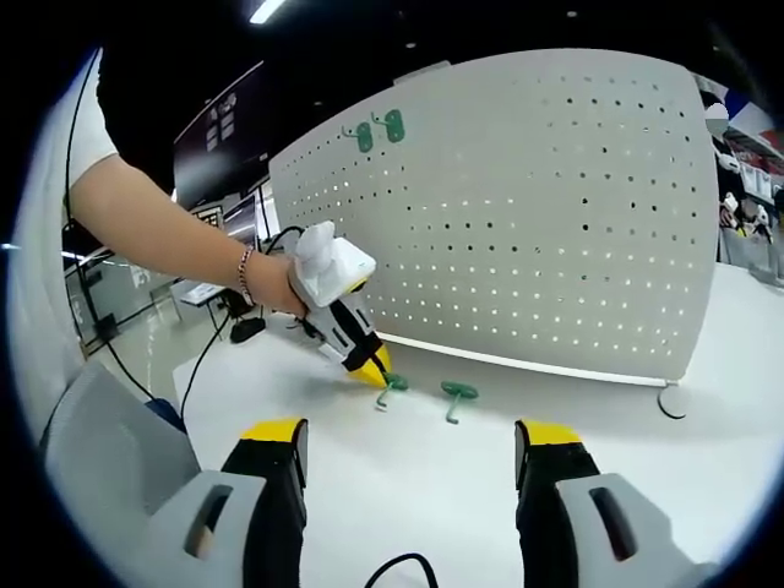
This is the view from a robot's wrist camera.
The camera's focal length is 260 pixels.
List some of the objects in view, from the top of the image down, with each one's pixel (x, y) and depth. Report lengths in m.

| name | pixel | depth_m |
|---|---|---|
| green hook | [392, 121] | 0.268 |
| white pegboard | [551, 207] | 0.215 |
| black monitor | [243, 222] | 0.740 |
| green hook | [397, 382] | 0.310 |
| green hook | [456, 390] | 0.280 |

